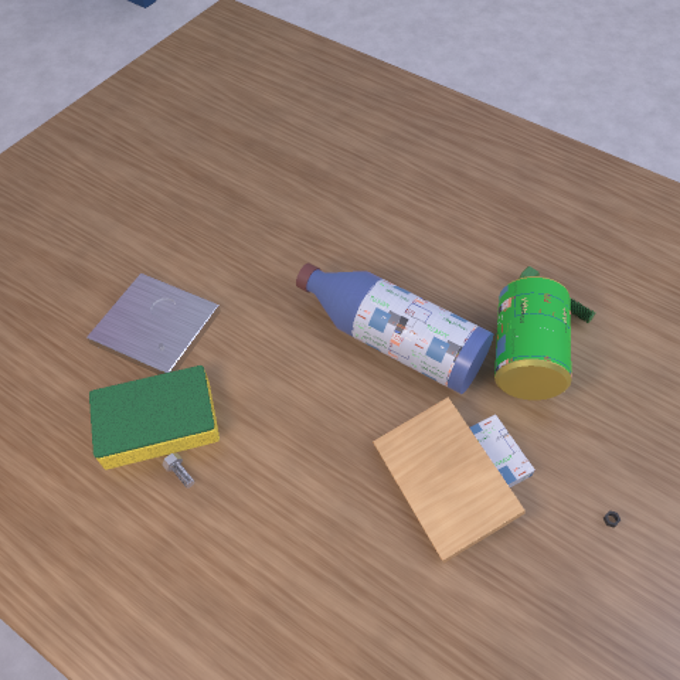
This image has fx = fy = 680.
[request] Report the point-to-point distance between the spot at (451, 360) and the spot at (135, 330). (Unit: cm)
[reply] roughly 34.1 centimeters
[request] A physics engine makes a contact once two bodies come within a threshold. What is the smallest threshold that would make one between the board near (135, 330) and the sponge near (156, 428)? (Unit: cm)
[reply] roughly 1.2 centimeters
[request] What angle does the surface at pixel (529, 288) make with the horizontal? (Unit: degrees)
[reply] roughly 19°
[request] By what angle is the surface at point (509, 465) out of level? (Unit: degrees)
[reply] roughly 0°
